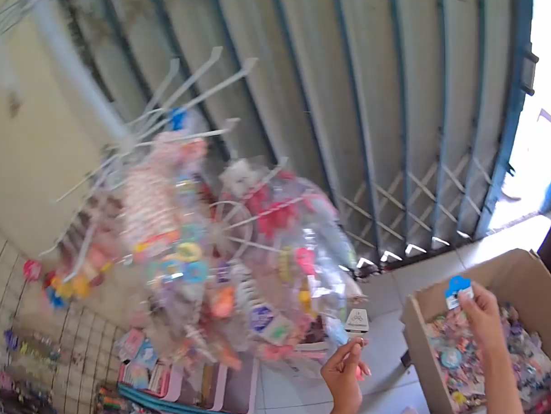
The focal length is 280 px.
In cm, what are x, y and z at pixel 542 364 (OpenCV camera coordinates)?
(67.2, 44.7, 39.2)

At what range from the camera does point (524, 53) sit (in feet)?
1.733

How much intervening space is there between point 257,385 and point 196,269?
3.997 ft

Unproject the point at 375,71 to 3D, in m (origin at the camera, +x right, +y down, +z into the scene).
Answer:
(0.288, -0.411, 0.737)

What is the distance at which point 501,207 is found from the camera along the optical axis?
1.345 m

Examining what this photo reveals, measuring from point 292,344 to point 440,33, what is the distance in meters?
0.876

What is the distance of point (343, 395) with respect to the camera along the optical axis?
0.324 meters

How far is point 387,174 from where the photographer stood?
3.189 feet

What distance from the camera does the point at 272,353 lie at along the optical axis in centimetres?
43.5

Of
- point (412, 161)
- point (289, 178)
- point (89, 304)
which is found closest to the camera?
point (289, 178)

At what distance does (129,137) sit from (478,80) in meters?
0.967

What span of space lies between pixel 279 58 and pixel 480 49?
2.053 ft

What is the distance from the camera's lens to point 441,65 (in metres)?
0.664

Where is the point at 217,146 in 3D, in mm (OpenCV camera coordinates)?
(-192, -190, 880)

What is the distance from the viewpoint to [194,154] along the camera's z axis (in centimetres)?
34.7

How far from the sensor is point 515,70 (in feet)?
1.930

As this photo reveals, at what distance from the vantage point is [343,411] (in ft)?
1.044

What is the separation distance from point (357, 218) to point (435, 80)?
0.634 m

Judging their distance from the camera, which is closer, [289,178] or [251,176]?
[289,178]

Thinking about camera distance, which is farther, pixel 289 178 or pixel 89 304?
pixel 89 304

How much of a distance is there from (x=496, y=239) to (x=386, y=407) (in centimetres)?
106.6

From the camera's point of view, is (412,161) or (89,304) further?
(412,161)

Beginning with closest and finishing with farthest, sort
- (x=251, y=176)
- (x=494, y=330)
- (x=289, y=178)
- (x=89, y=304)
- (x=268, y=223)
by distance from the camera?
(x=494, y=330) → (x=268, y=223) → (x=289, y=178) → (x=251, y=176) → (x=89, y=304)
